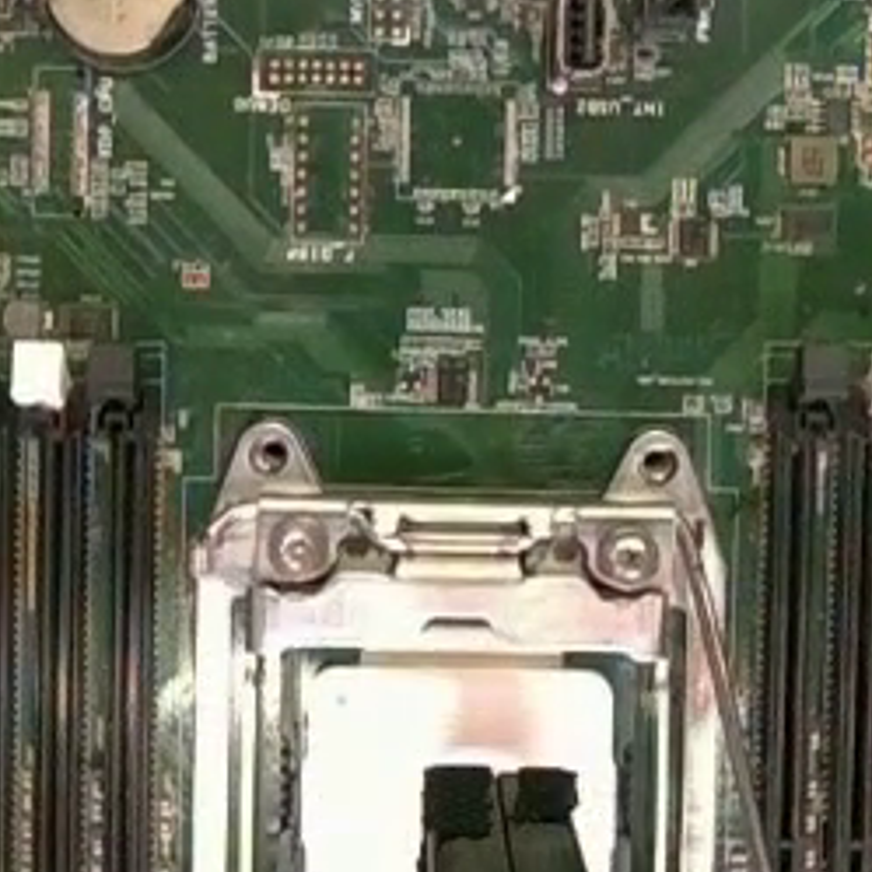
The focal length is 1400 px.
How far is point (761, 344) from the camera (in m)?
0.201
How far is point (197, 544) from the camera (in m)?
0.198
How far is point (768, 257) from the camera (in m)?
0.201
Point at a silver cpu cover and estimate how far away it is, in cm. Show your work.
Position in the image: (383, 639)
Edge pixels: (196, 678), (714, 685)
Span in pixels = √((714 - 196)² + (685 - 678)²) = 518 px
Physical span ≈ 7.4 cm
Depth = focal length × physical span / span in pixels = 1400 × 7.4 / 518 = 20.0 cm
